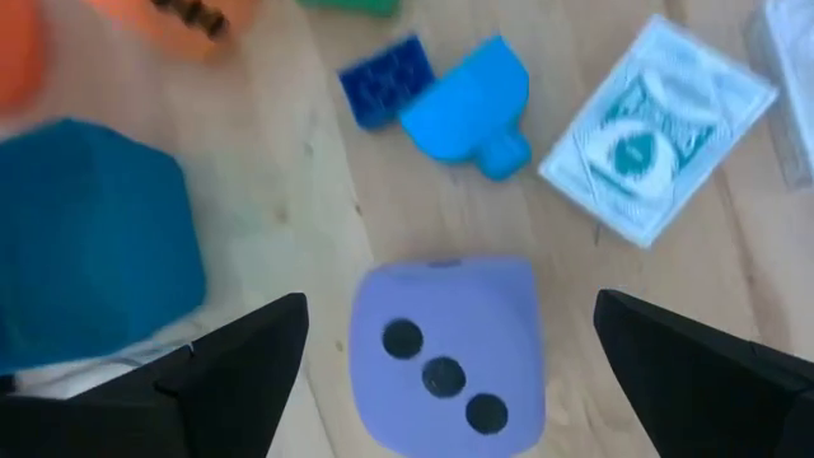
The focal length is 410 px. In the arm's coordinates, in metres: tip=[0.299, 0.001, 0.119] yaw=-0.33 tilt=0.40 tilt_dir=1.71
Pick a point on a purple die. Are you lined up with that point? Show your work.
Purple die: pixel (443, 354)
Spot straight below the gripper: (461, 282)
Offset right in the image ≈ -0.007 m
Offset up in the image ≈ -0.028 m
Image right, in the arm's axes = (cos(yaw), sin(yaw)) = (cos(-0.33), sin(-0.33)) = (0.946, -0.324)
Image up, in the arm's axes = (-sin(yaw), cos(yaw)) = (0.324, 0.946)
Move = offset right × image right + offset up × image up = -0.007 × (0.946, -0.324) + (-0.028) × (0.324, 0.946) = (-0.016, -0.024) m
New position = tip + move = (0.299, 0.001) + (-0.016, -0.024) = (0.283, -0.023) m
Distance to move = √((-0.016)² + (-0.024)²) = 0.029 m
Lined up (within 0.02 m)? 0.029 ≥ 0.02, so no
